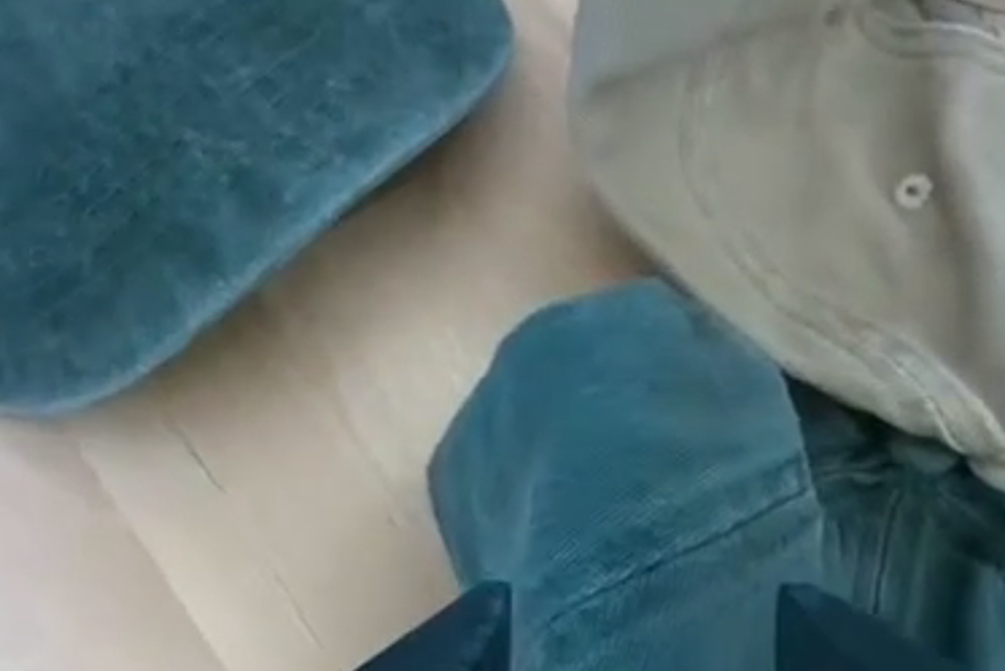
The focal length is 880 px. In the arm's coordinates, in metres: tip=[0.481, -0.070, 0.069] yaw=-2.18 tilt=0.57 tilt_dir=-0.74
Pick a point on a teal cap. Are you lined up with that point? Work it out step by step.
Teal cap: at (634, 534)
Where the gripper would land: (616, 619)
Error right in the picture ≈ 0.003 m
Error up in the picture ≈ 0.012 m
Picture right, in the arm's axes = (cos(yaw), sin(yaw)) = (cos(-2.18), sin(-2.18)) = (-0.572, -0.820)
Picture up, in the arm's axes = (-sin(yaw), cos(yaw)) = (0.820, -0.572)
Move = error right × picture right + error up × picture up = 0.003 × (-0.572, -0.820) + 0.012 × (0.820, -0.572) = (0.008, -0.009) m
Target = tip + move = (0.481, -0.070) + (0.008, -0.009) = (0.489, -0.079) m
Distance to move = √(0.008² + (-0.009)²) = 0.012 m
Lined up (within 0.02 m)? 0.012 < 0.02, so yes
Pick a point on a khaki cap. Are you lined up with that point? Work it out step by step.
Khaki cap: at (979, 211)
Where the gripper would land: (616, 619)
Error right in the picture ≈ 0.084 m
Error up in the picture ≈ 0.086 m
Picture right, in the arm's axes = (cos(yaw), sin(yaw)) = (cos(-2.18), sin(-2.18)) = (-0.572, -0.820)
Picture up, in the arm's axes = (-sin(yaw), cos(yaw)) = (0.820, -0.572)
Move = error right × picture right + error up × picture up = 0.084 × (-0.572, -0.820) + 0.086 × (0.820, -0.572) = (0.022, -0.118) m
Target = tip + move = (0.481, -0.070) + (0.022, -0.118) = (0.503, -0.188) m
Distance to move = √(0.022² + (-0.118)²) = 0.120 m
Lined up (within 0.02 m)? 0.120 ≥ 0.02, so no
